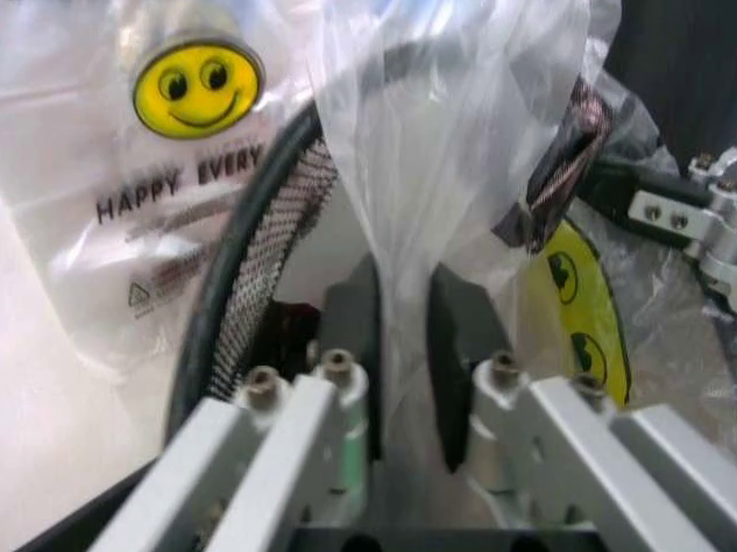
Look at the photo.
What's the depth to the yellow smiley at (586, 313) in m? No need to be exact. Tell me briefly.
0.19 m from the camera.
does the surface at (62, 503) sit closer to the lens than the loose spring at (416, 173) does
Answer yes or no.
I can't tell, because I don't see any loose spring.
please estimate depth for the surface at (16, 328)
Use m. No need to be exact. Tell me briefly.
Maybe 0.34 m.
